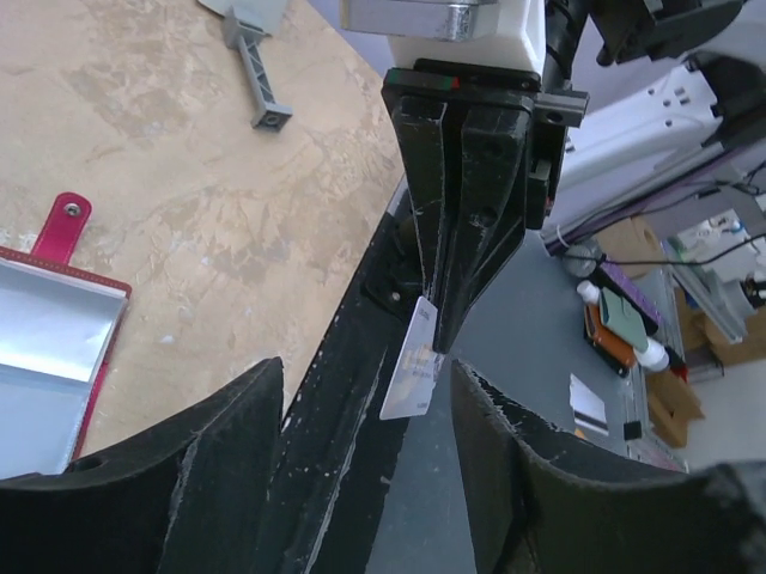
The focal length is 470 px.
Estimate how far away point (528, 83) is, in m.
0.172
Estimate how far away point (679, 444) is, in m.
2.367
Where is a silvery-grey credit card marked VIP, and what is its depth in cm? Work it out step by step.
Position in the image: (419, 364)
Opposite edges: (401, 418), (436, 310)
Apparent size = sqrt((436 - 401)**2 + (418 - 310)**2) = 114 px
Physical size ~ 5.5 cm
Distance = focal length * physical size / apparent size = 470 * 5.5 / 114 = 22.7 cm
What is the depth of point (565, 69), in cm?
21.3
